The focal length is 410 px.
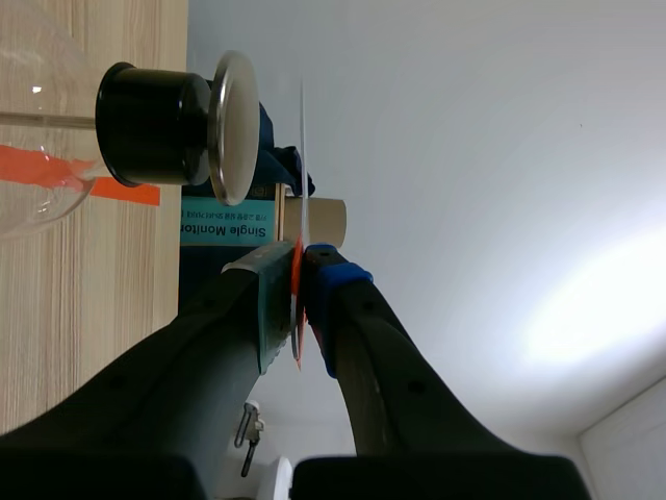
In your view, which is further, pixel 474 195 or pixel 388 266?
pixel 388 266

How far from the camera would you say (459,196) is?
3.914ft

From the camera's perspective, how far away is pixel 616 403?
2.10m

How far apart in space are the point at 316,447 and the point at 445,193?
1911 mm

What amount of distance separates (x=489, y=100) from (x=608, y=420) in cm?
209.2

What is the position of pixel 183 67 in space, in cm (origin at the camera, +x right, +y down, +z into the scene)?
(-18.5, -21.5, 48.0)

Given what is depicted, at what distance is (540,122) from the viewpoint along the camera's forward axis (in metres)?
1.04

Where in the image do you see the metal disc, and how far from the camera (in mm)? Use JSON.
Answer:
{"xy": [234, 127], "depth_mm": 126}

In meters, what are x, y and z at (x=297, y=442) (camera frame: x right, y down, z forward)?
(-0.255, 1.180, 2.455)

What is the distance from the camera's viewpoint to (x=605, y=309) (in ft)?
4.97

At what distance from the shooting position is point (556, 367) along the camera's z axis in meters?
1.85

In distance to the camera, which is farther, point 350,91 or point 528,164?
point 528,164

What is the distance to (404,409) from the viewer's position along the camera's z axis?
6.2 cm

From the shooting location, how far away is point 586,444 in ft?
7.83

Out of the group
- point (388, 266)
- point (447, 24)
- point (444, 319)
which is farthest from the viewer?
point (444, 319)

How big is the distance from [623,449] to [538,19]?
2.21 meters

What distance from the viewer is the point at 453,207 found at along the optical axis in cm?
122.0

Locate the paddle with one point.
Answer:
(303, 136)

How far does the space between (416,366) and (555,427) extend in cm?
283.5
